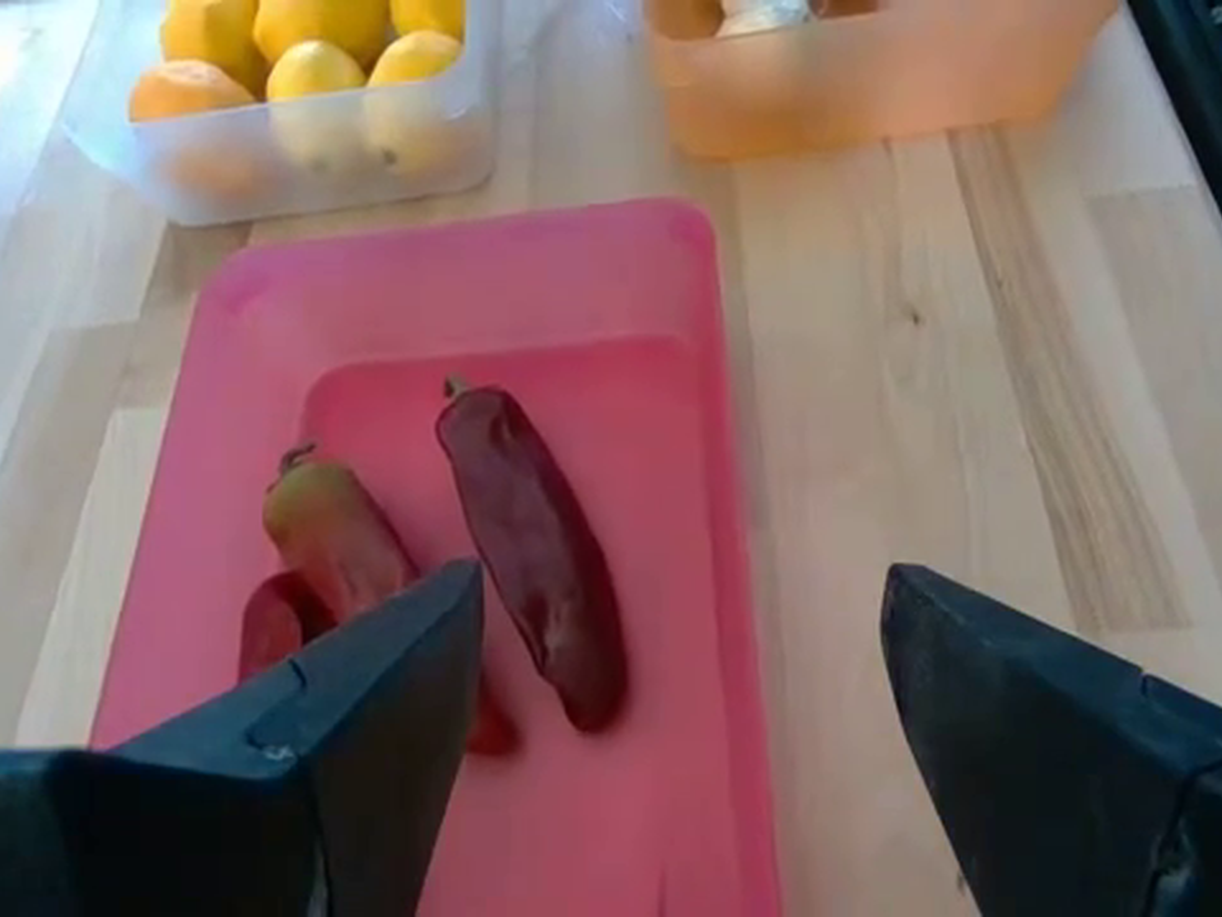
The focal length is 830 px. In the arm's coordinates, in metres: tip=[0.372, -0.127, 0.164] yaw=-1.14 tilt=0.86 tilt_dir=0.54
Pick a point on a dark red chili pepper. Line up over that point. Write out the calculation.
Dark red chili pepper: pixel (523, 513)
Where the gripper would land: (701, 793)
Gap right in the picture ≈ -0.053 m
Gap up in the picture ≈ 0.085 m
Picture right, in the arm's axes = (cos(yaw), sin(yaw)) = (cos(-1.14), sin(-1.14)) = (0.418, -0.909)
Picture up, in the arm's axes = (-sin(yaw), cos(yaw)) = (0.909, 0.418)
Move = gap right × picture right + gap up × picture up = -0.053 × (0.418, -0.909) + 0.085 × (0.909, 0.418) = (0.055, 0.084) m
Goal = tip + move = (0.372, -0.127) + (0.055, 0.084) = (0.427, -0.043) m
Length of the move = √(0.055² + 0.084²) = 0.100 m
Already lined up (within 0.02 m)? 0.100 ≥ 0.02, so no
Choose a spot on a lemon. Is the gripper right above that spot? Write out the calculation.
Lemon: pixel (314, 72)
Where the gripper would land: (701, 793)
Gap right in the picture ≈ -0.156 m
Gap up in the picture ≈ 0.304 m
Picture right, in the arm's axes = (cos(yaw), sin(yaw)) = (cos(-1.14), sin(-1.14)) = (0.418, -0.909)
Picture up, in the arm's axes = (-sin(yaw), cos(yaw)) = (0.909, 0.418)
Move = gap right × picture right + gap up × picture up = -0.156 × (0.418, -0.909) + 0.304 × (0.909, 0.418) = (0.211, 0.269) m
Goal = tip + move = (0.372, -0.127) + (0.211, 0.269) = (0.583, 0.142) m
Length of the move = √(0.211² + 0.269²) = 0.342 m
Lined up (within 0.02 m)? 0.342 ≥ 0.02, so no
